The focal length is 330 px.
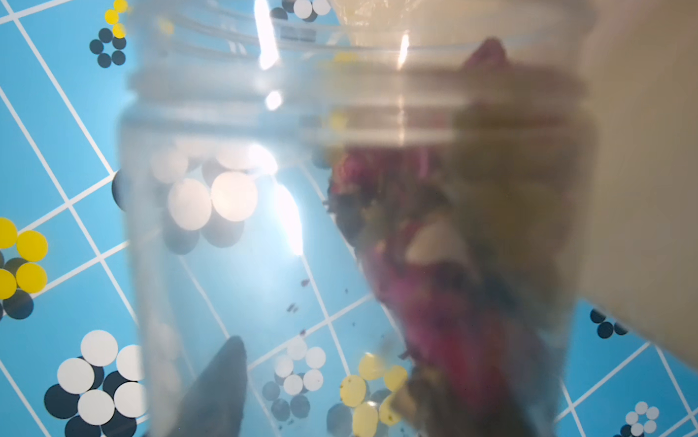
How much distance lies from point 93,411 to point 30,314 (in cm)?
13.0

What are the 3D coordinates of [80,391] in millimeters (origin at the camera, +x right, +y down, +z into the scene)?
(-320, 188, 415)

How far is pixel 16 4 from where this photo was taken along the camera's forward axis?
308 millimetres

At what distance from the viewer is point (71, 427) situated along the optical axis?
426mm

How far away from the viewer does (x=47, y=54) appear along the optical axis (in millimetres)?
322

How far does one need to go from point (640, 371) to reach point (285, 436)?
43.4cm

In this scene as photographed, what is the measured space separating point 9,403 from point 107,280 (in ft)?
0.602

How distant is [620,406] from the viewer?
45.6 centimetres

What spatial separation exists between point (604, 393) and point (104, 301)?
0.612 m

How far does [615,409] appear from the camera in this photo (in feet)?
1.499

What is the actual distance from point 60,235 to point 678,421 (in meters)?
0.778

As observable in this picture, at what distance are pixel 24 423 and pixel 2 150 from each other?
0.990ft

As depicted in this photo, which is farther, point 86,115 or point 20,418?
point 20,418

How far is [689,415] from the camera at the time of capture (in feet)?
1.530

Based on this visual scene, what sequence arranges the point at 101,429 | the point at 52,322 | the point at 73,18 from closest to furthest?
the point at 73,18
the point at 52,322
the point at 101,429

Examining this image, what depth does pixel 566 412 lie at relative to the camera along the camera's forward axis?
45.4cm

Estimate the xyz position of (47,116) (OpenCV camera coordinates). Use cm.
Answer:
(-32.5, -10.3, 33.7)

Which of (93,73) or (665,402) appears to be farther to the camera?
(665,402)

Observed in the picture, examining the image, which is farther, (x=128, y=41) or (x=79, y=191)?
(x=79, y=191)

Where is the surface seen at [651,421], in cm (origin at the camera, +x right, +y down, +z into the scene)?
(38.1, 23.6, 46.4)

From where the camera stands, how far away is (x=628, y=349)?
442mm

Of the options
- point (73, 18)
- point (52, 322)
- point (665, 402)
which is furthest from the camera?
point (665, 402)

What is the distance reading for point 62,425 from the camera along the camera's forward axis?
424mm
